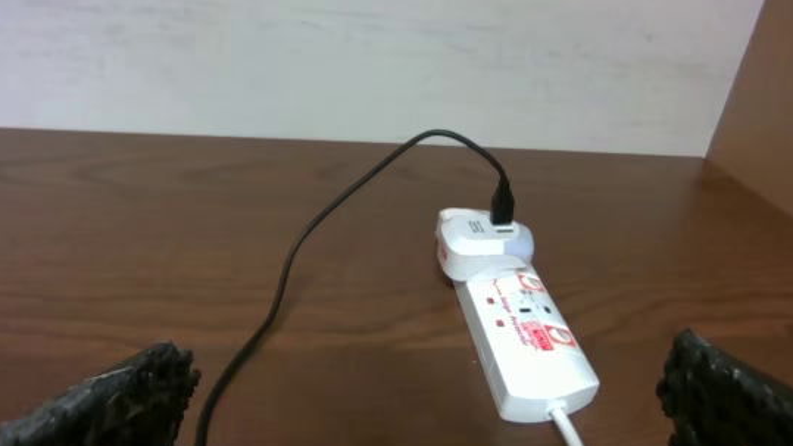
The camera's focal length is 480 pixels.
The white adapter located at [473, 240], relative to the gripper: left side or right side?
right

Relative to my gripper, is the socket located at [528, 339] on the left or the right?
right

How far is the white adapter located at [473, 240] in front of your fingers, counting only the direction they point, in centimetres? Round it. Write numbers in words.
twenty-four centimetres

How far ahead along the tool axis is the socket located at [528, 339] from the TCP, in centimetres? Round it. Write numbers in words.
seventeen centimetres

